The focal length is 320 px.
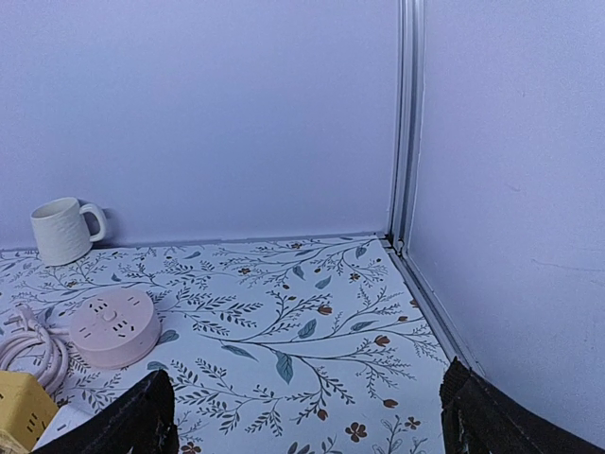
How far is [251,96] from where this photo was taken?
0.435m

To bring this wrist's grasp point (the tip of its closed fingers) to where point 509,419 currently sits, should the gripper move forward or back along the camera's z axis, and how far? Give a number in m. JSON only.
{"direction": "back", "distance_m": 0.037}

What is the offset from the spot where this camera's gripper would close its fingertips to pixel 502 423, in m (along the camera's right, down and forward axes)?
(0.047, -0.004, -0.035)

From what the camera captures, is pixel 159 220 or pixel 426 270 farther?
pixel 159 220

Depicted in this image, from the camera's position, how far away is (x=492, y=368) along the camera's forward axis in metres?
0.272

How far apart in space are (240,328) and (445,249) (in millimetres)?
272

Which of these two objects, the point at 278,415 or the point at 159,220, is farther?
the point at 159,220

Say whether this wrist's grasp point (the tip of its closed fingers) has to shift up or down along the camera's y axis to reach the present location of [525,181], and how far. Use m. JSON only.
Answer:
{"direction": "up", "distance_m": 0.091}

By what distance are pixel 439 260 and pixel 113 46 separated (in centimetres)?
56.8

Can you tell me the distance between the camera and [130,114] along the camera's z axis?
0.424 m

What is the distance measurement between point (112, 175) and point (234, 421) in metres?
0.423

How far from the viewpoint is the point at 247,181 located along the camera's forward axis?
0.488m

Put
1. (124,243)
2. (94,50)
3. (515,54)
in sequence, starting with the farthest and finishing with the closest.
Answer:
1. (124,243)
2. (94,50)
3. (515,54)

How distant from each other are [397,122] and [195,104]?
0.304 m

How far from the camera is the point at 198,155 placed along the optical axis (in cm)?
46.3

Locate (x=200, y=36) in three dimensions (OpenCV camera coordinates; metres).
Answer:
(-0.147, -0.269, 0.390)

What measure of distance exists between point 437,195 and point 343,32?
26.7 centimetres

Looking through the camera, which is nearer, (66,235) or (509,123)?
(509,123)

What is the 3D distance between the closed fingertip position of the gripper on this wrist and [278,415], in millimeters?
167

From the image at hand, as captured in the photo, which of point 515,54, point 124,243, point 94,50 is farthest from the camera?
point 124,243

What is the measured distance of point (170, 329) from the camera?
12.33 inches

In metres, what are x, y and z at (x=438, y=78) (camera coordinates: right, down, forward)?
(0.178, -0.195, 0.375)

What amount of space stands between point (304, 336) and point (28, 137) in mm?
560

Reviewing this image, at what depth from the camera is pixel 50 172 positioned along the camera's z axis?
44.0 cm

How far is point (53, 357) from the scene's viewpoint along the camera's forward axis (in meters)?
0.251

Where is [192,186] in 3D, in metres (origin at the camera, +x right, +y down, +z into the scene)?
(-0.175, -0.060, 0.482)

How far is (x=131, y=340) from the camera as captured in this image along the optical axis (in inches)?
10.24
